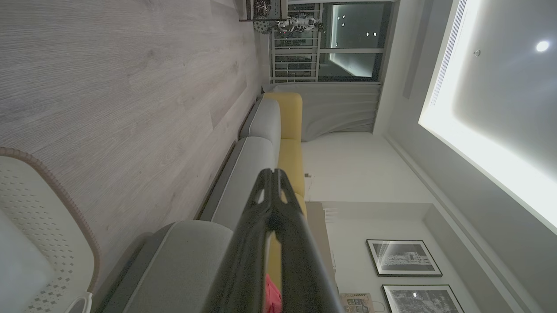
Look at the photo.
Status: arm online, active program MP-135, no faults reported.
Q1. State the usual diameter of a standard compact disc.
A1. A standard compact disc is 12 centimetres across.

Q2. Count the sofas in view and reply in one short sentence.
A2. There is one sofa in view.

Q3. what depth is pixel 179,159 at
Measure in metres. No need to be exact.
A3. 1.0 m

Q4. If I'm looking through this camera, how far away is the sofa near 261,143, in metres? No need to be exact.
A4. 1.9 m

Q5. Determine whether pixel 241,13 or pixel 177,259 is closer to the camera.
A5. Pixel 177,259

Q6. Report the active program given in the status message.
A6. Program MP-135

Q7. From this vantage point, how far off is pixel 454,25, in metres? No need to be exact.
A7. 2.6 m

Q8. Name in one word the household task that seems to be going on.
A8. Tidying

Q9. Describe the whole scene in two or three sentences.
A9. This is a sideways view of a living room with a long yellow and grey sofa on a wood-look floor. Framed pictures hang on a pale wall, and a large window with dark glass is at the far end. A dark gripper reaches into view, with something red close to it and a pale perforated container nearby.

